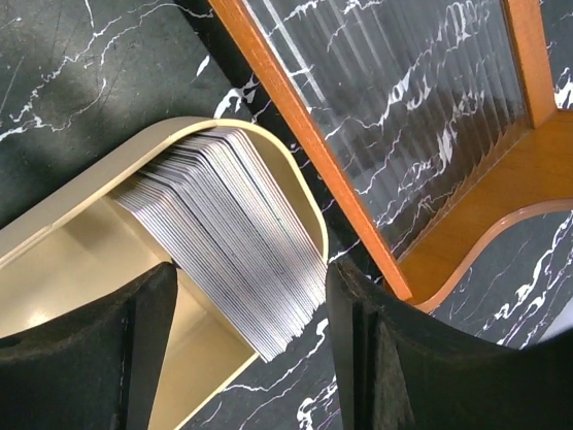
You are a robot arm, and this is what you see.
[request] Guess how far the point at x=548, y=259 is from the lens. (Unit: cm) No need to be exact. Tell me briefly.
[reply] From the lens, the point at x=548, y=259 is about 42 centimetres away.
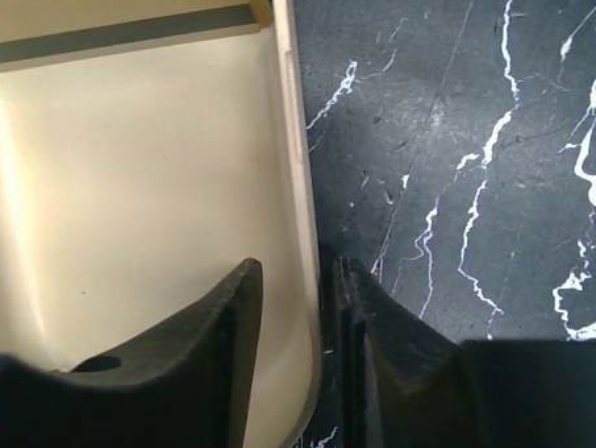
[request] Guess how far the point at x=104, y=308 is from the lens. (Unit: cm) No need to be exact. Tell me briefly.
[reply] From the lens, the point at x=104, y=308 is about 17 centimetres away.
